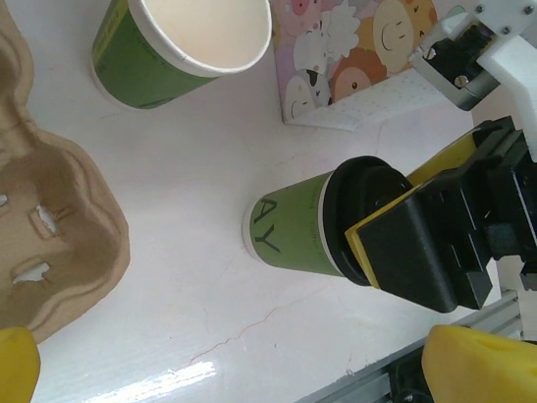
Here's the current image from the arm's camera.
Operator: If the lidded green cup at x=296, y=228 were exchanged with the open paper cup at x=184, y=27, would the lidded green cup at x=296, y=228 have to travel leftward in the camera's view?
Robot: yes
Operator: To drag the lidded green cup at x=296, y=228 away from the open paper cup at x=184, y=27, should I pull it leftward in the picture?
Robot: no
